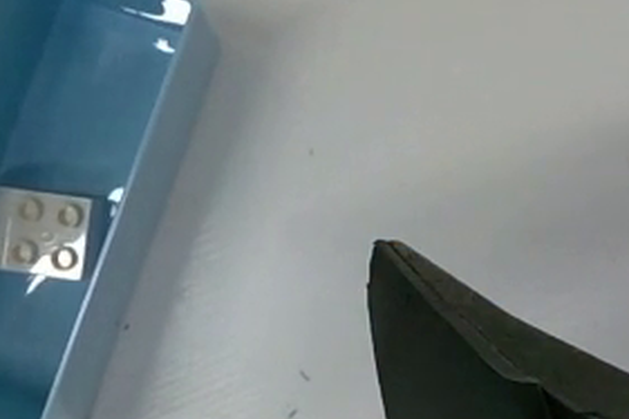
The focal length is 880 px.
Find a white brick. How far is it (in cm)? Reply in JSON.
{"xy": [39, 234], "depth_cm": 33.4}
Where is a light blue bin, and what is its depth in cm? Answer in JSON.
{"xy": [104, 101], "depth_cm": 35.2}
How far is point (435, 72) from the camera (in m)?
0.337
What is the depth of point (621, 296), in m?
0.319
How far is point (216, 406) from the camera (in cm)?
34.0
